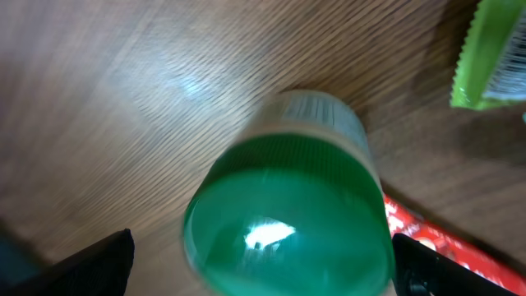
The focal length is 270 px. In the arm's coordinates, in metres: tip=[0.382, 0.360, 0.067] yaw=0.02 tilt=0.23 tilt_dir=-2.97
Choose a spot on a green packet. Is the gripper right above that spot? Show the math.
Green packet: pixel (490, 77)
Going straight down, the gripper lands at: (259, 245)
Gap right in the picture: about 0.080 m
Gap up in the picture: about 0.051 m
Picture right, in the arm's axes = (cos(yaw), sin(yaw)) = (cos(0.02), sin(0.02)) = (1.000, 0.020)
Picture up, in the arm's axes = (-sin(yaw), cos(yaw)) = (-0.020, 1.000)
Move = gap right * picture right + gap up * picture up = 0.080 * (1.000, 0.020) + 0.051 * (-0.020, 1.000) = (0.079, 0.053) m
Target = tip + move = (0.382, 0.360) + (0.079, 0.053) = (0.461, 0.413) m
Distance to move = sqrt(0.079^2 + 0.053^2) = 0.095 m
Lined up (within 0.02 m)? 0.095 >= 0.02, so no
